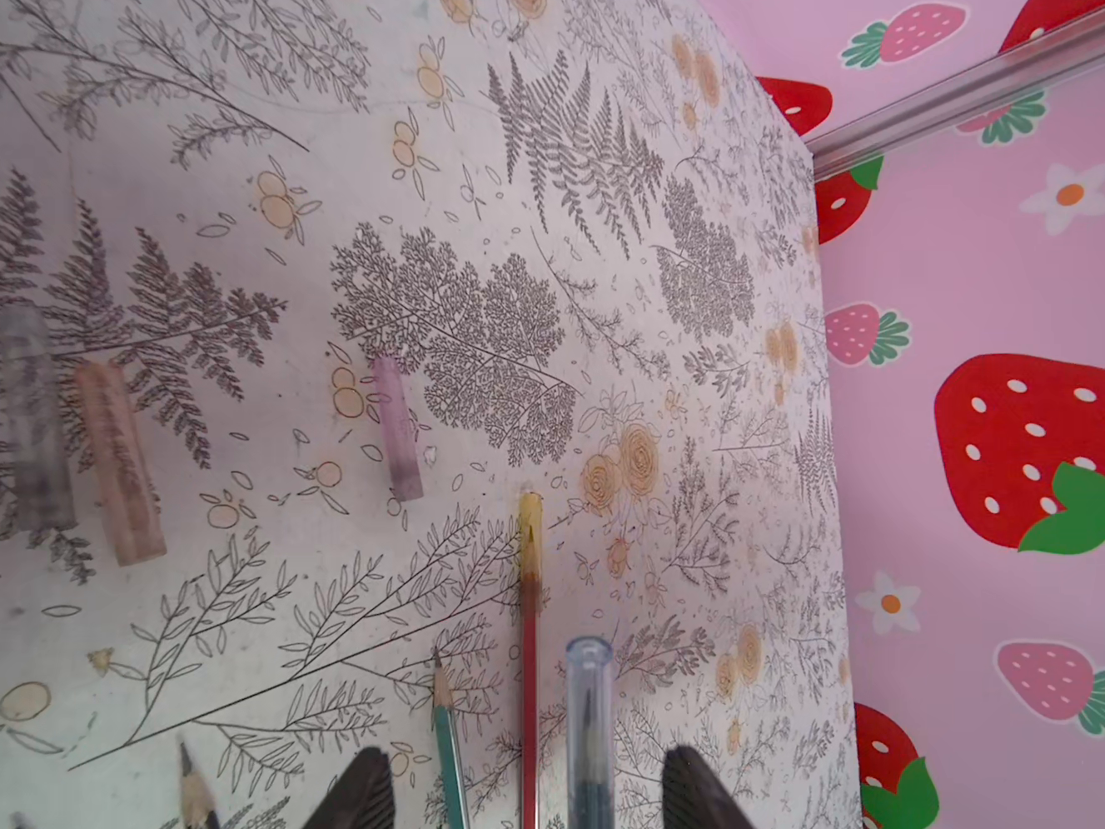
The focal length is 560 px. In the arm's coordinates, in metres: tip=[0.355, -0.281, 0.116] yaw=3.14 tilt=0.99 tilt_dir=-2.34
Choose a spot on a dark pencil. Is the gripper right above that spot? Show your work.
Dark pencil: pixel (201, 821)
Where the gripper would land: (534, 766)
Error right in the image ≈ -0.019 m
Error up in the image ≈ -0.030 m
Image right, in the arm's axes = (cos(yaw), sin(yaw)) = (cos(3.14), sin(3.14)) = (-1.000, 0.002)
Image up, in the arm's axes = (-sin(yaw), cos(yaw)) = (-0.002, -1.000)
Move = error right · image right + error up · image up = -0.019 · (-1.000, 0.002) + (-0.030) · (-0.002, -1.000) = (0.019, 0.030) m
New position = tip + move = (0.355, -0.281) + (0.019, 0.030) = (0.374, -0.251) m
Distance to move = √(0.019² + 0.030²) = 0.036 m
Lined up (within 0.02 m)? 0.036 ≥ 0.02, so no
